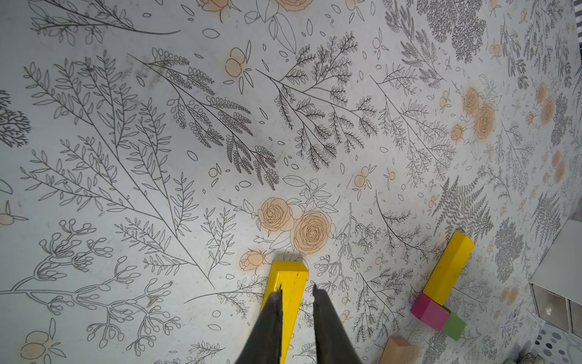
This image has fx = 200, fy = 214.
1. checking depth order, point (485, 331) or point (65, 103) nearer the camera?
Point (65, 103)
2. So how far away from us is point (171, 242) in this picture?
~14.2 cm
3. Find the real distance, not the image one, between point (65, 103) and point (376, 201).
~23.8 cm
4. Is the camera closer to point (516, 71) than to point (375, 31)?
No
5. Is point (469, 192) nearer the camera than point (376, 201) is?
No
6. What is the Euclidean distance between point (469, 192) and point (485, 331)?
~30.1 cm
7. Point (375, 31) from point (516, 71), distance?
~24.4 cm
